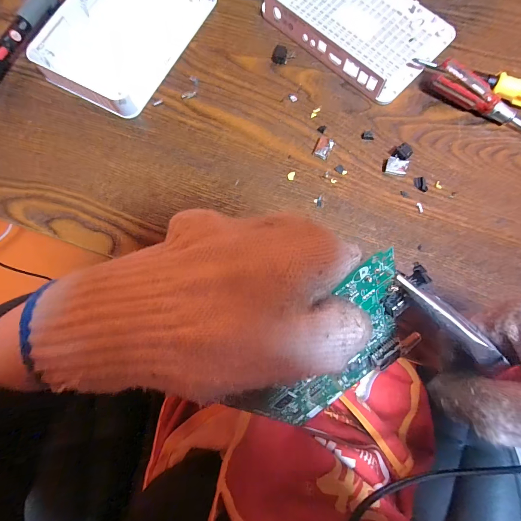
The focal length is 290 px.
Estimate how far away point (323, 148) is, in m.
0.28
